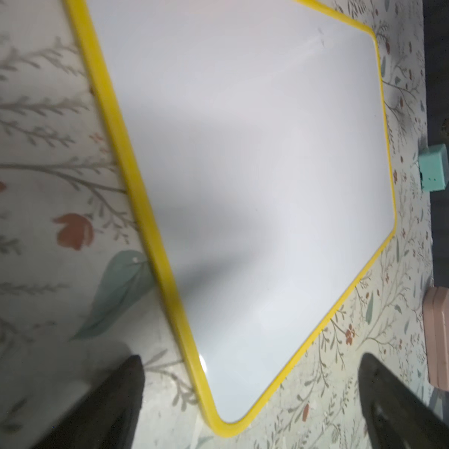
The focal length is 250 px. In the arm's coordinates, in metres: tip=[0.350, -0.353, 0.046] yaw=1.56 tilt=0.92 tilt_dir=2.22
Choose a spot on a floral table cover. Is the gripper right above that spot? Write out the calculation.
Floral table cover: at (25, 301)
Spot straight below the gripper: (200, 342)
Offset right in the image ≈ -0.062 m
Offset up in the image ≈ 0.029 m
Image right, in the arm's axes = (cos(yaw), sin(yaw)) = (cos(1.56), sin(1.56)) = (0.011, 1.000)
Image up, in the arm's axes = (-sin(yaw), cos(yaw)) = (-1.000, 0.011)
Move = offset right · image right + offset up · image up = -0.062 · (0.011, 1.000) + 0.029 · (-1.000, 0.011) = (-0.030, -0.062) m
New position = tip + move = (0.350, -0.353) + (-0.030, -0.062) = (0.320, -0.415) m
Length of the move = √((-0.030)² + (-0.062)²) = 0.069 m
Lined up (within 0.02 m)? 0.069 ≥ 0.02, so no
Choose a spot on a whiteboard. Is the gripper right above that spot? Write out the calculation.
Whiteboard: at (245, 100)
Spot straight below the gripper: (200, 342)
Offset right in the image ≈ 0.026 m
Offset up in the image ≈ 0.116 m
Image right, in the arm's axes = (cos(yaw), sin(yaw)) = (cos(1.56), sin(1.56)) = (0.011, 1.000)
Image up, in the arm's axes = (-sin(yaw), cos(yaw)) = (-1.000, 0.011)
Move = offset right · image right + offset up · image up = 0.026 · (0.011, 1.000) + 0.116 · (-1.000, 0.011) = (-0.116, 0.027) m
New position = tip + move = (0.350, -0.353) + (-0.116, 0.027) = (0.234, -0.326) m
Length of the move = √((-0.116)² + 0.027²) = 0.119 m
Lined up (within 0.02 m)? 0.119 ≥ 0.02, so no
